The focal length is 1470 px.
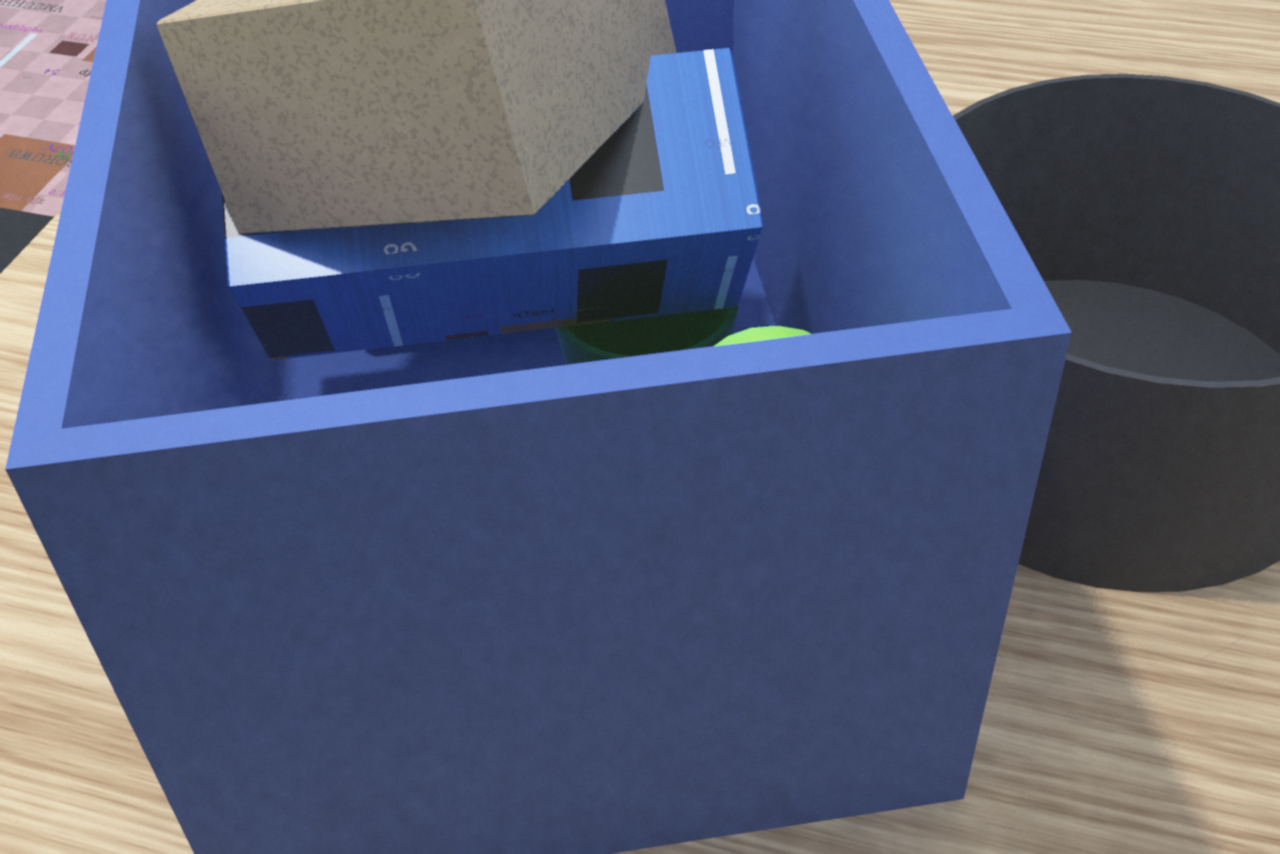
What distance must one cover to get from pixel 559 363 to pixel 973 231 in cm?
31.8

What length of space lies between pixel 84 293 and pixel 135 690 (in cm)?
11.1

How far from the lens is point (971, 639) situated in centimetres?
45.4

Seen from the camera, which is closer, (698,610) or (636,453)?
(636,453)

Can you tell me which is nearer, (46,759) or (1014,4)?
(46,759)

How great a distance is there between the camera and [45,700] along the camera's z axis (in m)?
0.56

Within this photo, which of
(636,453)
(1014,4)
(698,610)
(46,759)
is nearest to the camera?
(636,453)

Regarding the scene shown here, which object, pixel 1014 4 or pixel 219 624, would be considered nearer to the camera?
pixel 219 624

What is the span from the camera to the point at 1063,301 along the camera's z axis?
2.315ft

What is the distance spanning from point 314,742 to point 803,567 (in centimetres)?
15.5

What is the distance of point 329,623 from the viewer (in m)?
0.40

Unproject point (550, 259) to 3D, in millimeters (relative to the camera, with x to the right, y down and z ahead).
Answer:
(-32, -59, 522)

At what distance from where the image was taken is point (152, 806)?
1.742 ft

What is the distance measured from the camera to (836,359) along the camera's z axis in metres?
0.36

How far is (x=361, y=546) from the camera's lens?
382mm

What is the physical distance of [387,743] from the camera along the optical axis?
17.54 inches

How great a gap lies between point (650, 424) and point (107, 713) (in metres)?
0.30

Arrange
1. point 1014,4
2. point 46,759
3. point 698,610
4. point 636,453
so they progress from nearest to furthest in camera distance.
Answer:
point 636,453
point 698,610
point 46,759
point 1014,4

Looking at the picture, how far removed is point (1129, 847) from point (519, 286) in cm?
29.2

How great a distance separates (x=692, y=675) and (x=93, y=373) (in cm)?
19.2

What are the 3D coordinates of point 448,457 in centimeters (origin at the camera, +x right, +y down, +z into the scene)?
(-4.7, 0.8, 36.5)

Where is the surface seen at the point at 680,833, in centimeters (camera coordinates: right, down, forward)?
(1.4, 14.1, 50.9)

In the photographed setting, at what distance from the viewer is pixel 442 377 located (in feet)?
2.24
